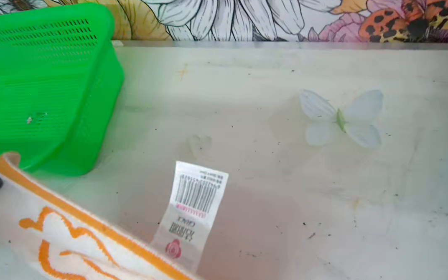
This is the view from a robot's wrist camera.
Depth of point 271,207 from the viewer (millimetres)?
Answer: 323 mm
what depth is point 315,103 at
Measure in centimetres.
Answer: 37.5 cm
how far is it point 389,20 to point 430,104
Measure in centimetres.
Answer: 13.0 cm
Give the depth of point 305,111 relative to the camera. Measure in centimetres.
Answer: 37.2 cm
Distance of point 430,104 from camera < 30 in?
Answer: Yes
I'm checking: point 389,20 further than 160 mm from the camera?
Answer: Yes
